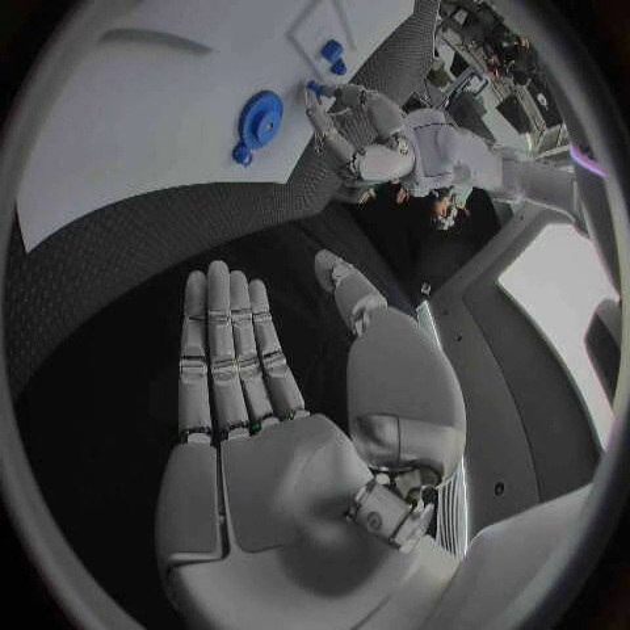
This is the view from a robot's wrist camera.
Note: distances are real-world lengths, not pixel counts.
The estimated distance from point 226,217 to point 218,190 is 0.05 meters.
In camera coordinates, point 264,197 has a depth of 0.31 meters.
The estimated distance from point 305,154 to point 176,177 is 0.26 meters.
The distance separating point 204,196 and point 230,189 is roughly 0.05 meters.
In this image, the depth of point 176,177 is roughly 0.13 meters.
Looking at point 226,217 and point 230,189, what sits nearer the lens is point 230,189.
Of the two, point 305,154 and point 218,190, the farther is point 305,154.
